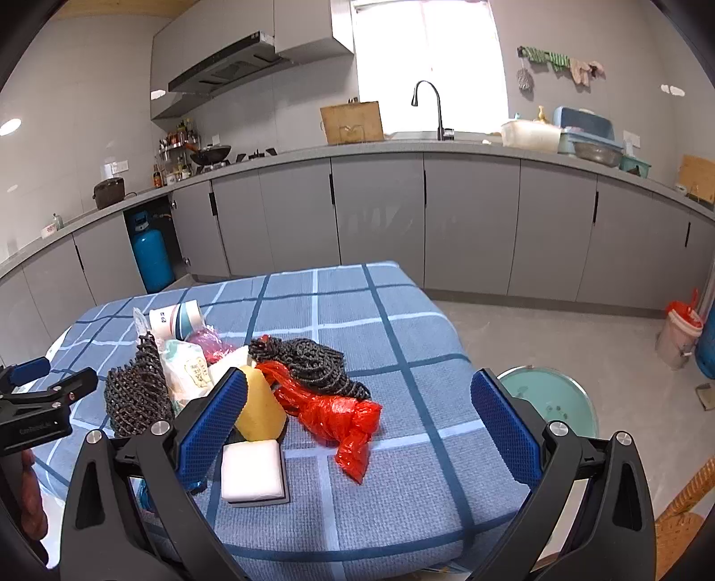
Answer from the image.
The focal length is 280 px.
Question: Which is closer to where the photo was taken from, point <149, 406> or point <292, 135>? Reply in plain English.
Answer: The closer one is point <149, 406>.

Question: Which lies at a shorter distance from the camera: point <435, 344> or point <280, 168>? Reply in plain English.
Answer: Point <435, 344> is nearer the lens.

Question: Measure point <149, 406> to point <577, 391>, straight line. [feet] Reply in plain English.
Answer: Roughly 1.9 feet in a straight line.

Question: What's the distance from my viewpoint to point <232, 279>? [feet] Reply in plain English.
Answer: Estimated at 5.7 feet.

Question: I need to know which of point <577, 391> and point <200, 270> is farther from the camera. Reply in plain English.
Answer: Farther: point <200, 270>

